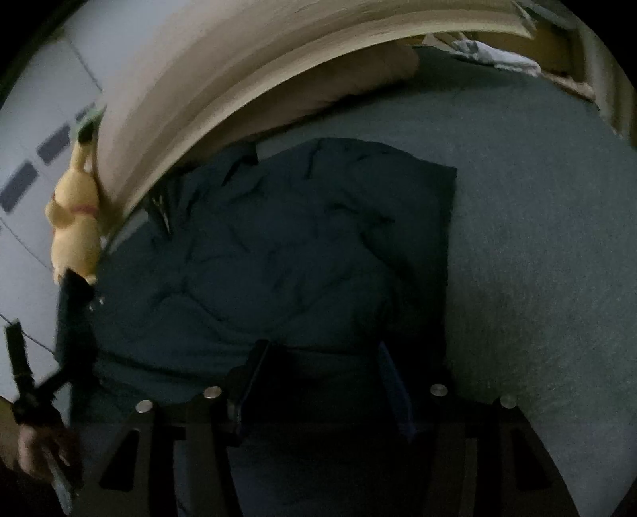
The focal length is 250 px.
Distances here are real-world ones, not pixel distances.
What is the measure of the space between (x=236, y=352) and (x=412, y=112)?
285 millimetres

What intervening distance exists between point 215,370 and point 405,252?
5.03 inches

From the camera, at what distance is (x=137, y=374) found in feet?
0.435

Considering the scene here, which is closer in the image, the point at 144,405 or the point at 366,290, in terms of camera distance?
the point at 144,405

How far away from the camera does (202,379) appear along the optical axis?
4.92 inches

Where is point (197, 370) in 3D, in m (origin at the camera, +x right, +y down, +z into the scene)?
(-0.075, 0.058, 0.127)

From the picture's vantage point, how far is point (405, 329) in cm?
11.3

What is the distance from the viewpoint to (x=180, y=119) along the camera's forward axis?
1.069ft

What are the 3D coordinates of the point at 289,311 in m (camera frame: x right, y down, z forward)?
(-0.017, 0.020, 0.131)

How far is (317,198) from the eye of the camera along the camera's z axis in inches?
6.66

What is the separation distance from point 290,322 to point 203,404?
0.221 feet

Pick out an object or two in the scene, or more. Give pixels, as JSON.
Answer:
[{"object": "grey bed", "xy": [537, 258]}, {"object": "jacket", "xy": [286, 254]}]

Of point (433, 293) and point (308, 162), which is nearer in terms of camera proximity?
point (433, 293)

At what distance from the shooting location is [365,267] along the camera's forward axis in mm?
126

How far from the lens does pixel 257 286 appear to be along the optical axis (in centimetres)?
14.4

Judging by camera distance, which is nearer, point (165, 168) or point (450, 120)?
point (450, 120)

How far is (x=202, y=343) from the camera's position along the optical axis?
135 mm

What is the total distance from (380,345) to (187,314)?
130 millimetres
